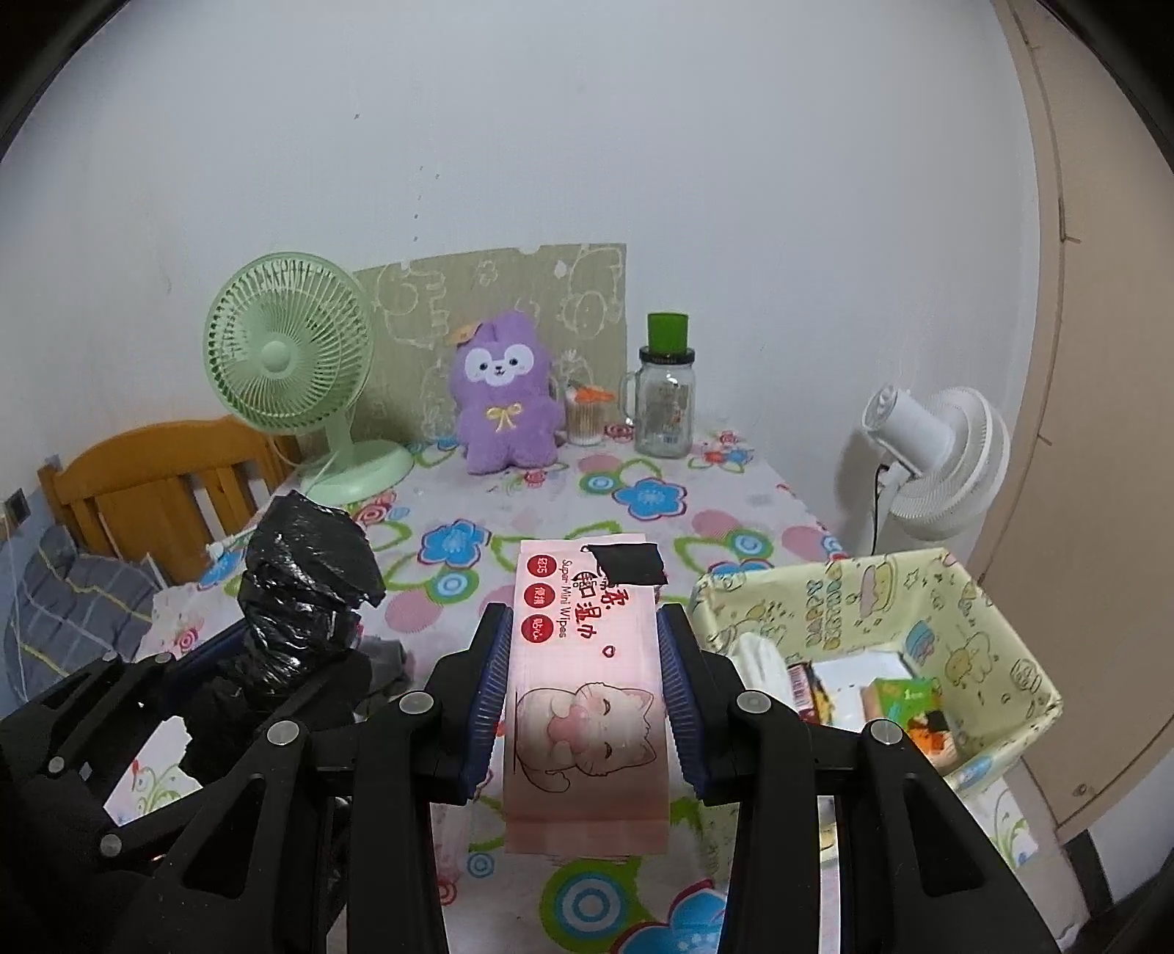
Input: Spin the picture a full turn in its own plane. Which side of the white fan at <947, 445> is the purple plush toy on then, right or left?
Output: Left
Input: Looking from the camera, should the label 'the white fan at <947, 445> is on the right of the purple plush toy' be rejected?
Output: No
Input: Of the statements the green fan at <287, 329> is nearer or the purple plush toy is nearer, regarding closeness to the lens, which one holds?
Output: The green fan is nearer
